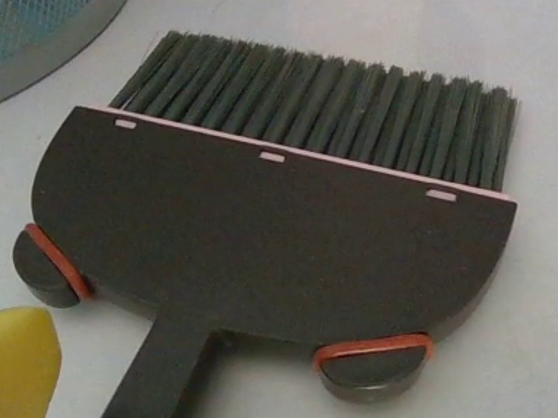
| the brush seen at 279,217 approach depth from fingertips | 7.2 cm |
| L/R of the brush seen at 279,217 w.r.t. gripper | Left |
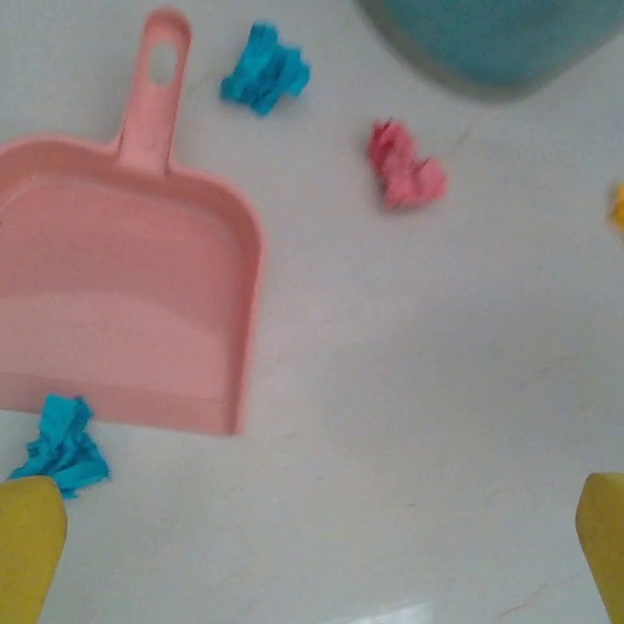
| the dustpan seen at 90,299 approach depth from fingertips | 16.0 cm |
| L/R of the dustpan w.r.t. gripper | Left |
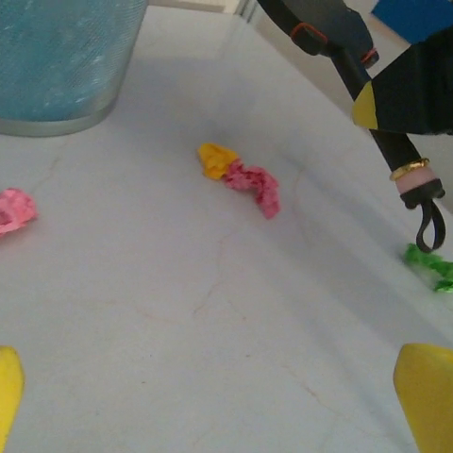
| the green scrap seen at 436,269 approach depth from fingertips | 29.6 cm |
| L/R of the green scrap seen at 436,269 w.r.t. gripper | Right |
